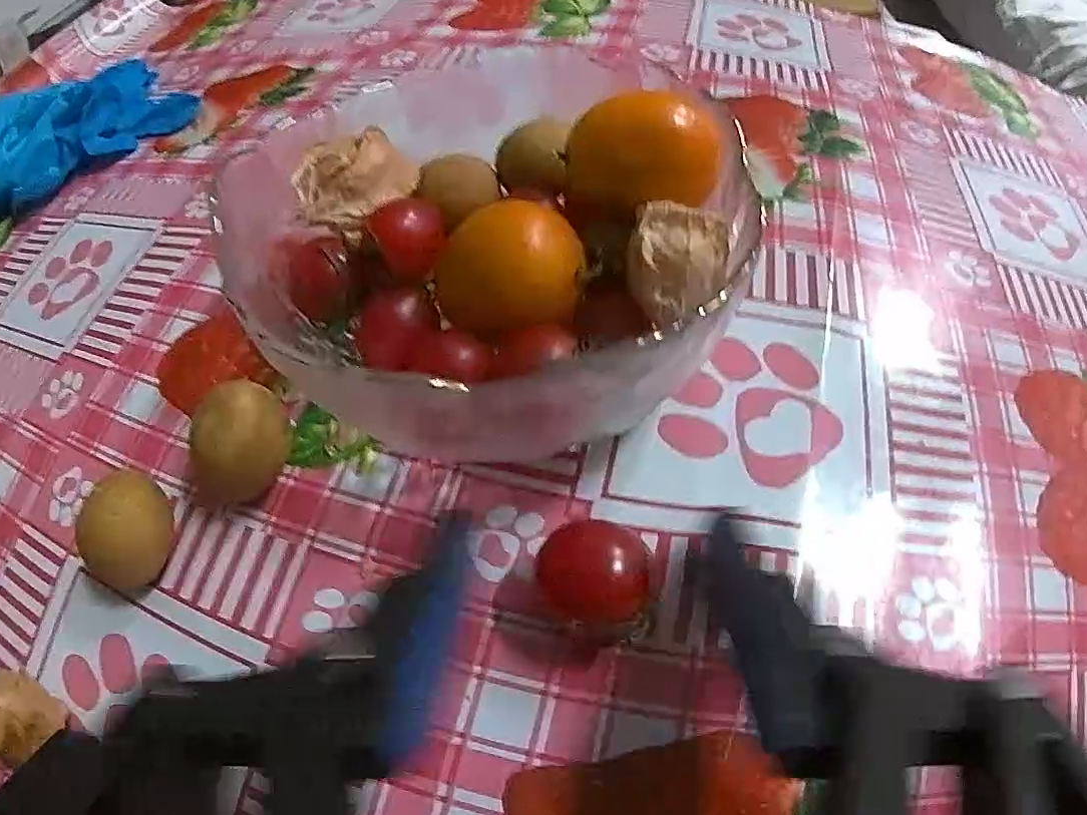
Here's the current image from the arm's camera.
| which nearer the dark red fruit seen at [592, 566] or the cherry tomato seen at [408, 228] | the dark red fruit |
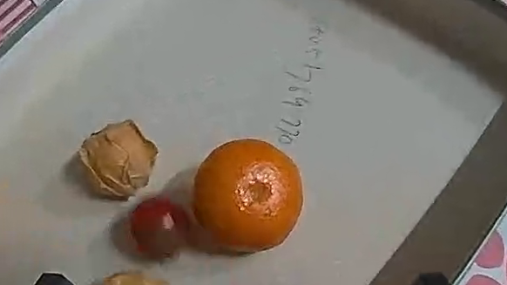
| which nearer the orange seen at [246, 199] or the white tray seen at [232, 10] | the orange |
